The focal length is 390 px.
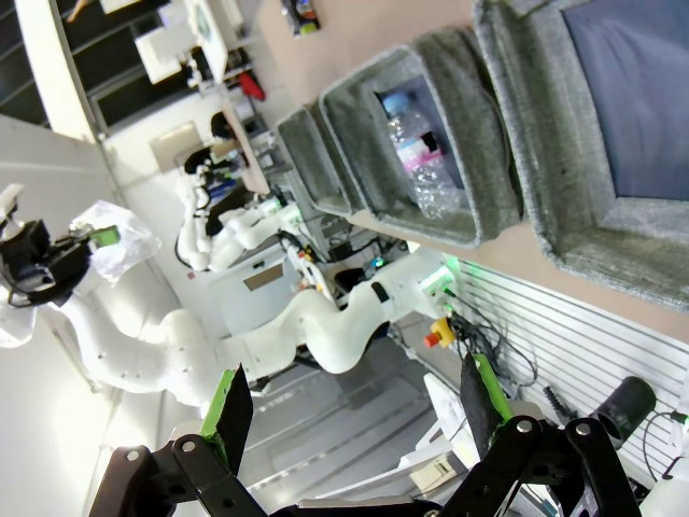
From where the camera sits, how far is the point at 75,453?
1.718 metres

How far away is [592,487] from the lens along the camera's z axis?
6.8cm

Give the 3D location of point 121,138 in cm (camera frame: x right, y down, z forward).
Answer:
(-335.6, -198.1, 507.7)

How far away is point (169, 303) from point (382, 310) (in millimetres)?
5111

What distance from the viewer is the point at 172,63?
4.052 m

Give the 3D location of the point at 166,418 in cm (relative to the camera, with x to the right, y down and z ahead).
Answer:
(-160.4, 135.9, 315.9)

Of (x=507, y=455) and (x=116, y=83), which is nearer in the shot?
(x=507, y=455)

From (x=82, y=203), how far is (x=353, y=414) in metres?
3.907

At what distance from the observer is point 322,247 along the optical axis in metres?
2.249

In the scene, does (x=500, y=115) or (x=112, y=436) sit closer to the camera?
(x=500, y=115)

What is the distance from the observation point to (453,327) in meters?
1.045

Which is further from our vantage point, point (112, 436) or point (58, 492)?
point (112, 436)

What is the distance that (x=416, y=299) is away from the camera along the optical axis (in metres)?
0.950

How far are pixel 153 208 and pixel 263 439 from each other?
379.5 centimetres

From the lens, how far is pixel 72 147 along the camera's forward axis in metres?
4.098

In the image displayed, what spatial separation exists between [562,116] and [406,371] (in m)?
4.323

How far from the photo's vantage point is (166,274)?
5.871m

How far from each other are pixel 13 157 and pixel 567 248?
3853 mm

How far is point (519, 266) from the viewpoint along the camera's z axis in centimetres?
46.0

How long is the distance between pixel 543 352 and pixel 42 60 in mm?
6250

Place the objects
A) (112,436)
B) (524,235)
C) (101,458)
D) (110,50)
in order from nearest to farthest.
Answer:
(524,235) → (101,458) → (112,436) → (110,50)

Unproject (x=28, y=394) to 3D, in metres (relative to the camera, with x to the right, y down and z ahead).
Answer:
(-1.750, 0.700, 1.599)

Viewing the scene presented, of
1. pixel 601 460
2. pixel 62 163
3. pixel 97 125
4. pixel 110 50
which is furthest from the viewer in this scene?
pixel 97 125
